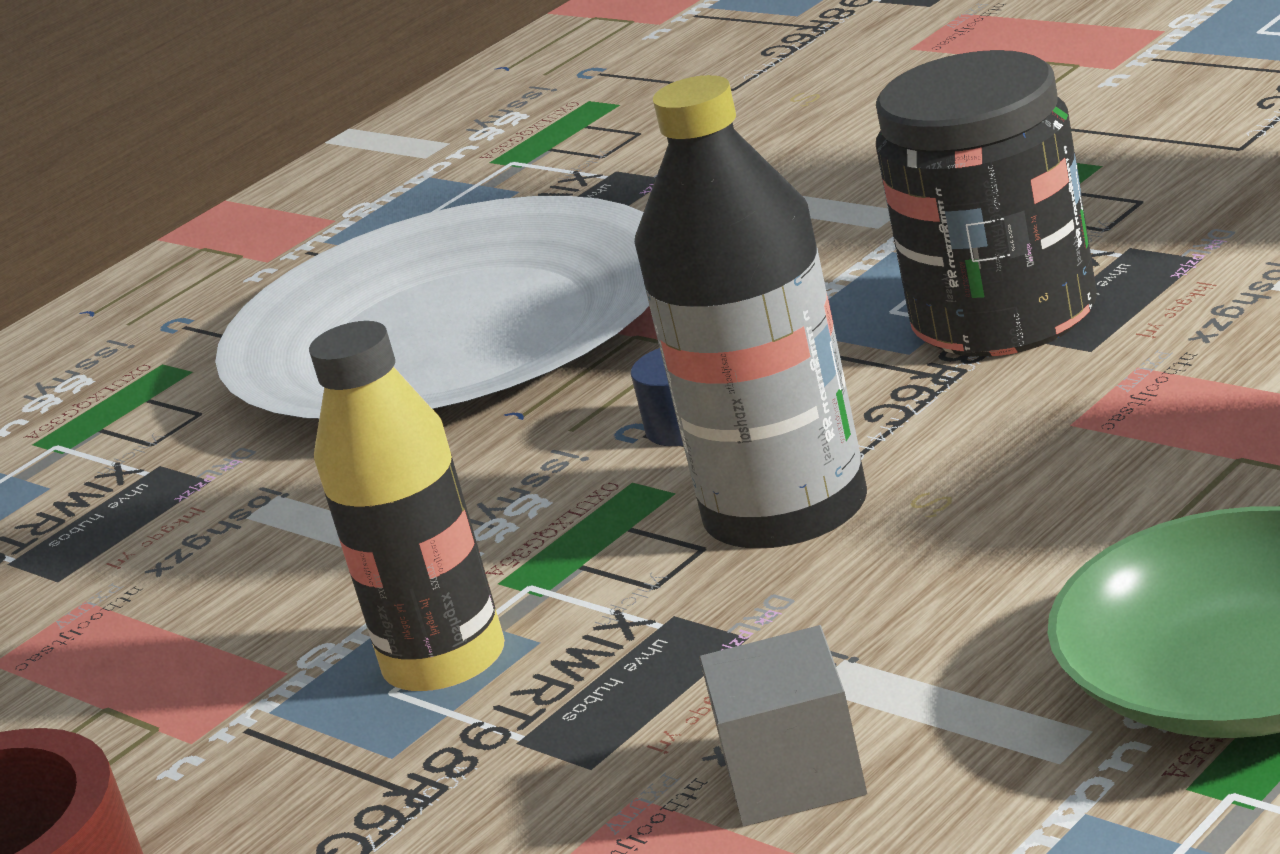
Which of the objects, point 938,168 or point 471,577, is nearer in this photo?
point 471,577

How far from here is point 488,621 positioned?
1073 mm

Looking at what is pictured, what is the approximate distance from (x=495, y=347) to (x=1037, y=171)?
29.1cm

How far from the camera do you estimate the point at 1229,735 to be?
0.90m

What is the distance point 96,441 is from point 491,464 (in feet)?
0.75

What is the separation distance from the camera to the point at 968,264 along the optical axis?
1182mm

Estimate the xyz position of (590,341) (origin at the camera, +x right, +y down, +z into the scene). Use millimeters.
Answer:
(-23, -40, 1272)

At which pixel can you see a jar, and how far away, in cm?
(985, 203), 116.7 cm

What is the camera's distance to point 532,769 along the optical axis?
1006mm

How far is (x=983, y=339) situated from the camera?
119.9 centimetres

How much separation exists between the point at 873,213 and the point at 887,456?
9.76 inches

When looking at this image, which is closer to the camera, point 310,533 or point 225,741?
point 225,741

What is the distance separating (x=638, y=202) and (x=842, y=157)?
11.0 cm

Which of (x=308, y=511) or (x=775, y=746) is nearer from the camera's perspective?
(x=775, y=746)

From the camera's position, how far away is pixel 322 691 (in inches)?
42.77

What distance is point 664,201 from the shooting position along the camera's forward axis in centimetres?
105.8

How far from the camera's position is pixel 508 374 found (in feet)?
4.21

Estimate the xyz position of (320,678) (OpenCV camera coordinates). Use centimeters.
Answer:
(-12.7, 10.0, 109.5)
